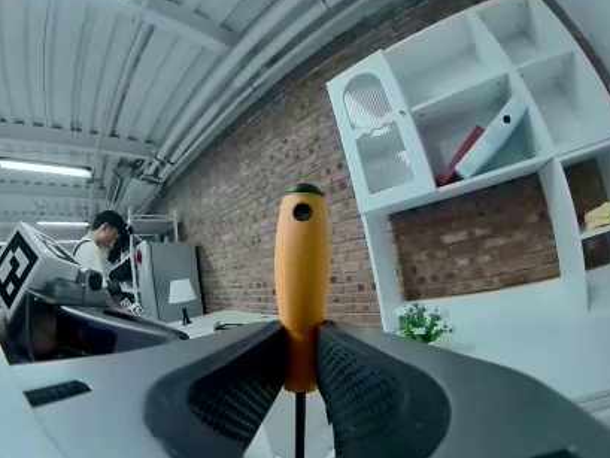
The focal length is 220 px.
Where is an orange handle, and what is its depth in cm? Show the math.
Position in the image: (303, 245)
Edge pixels: (276, 287), (327, 289)
Apparent size = √((327 − 276)² + (289 − 287)²) = 51 px
True size ≈ 2.4 cm
Depth = focal length × true size / apparent size = 220 × 2.4 / 51 = 10.4 cm
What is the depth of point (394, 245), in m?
1.09
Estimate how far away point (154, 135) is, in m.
2.51
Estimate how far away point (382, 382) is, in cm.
6.1
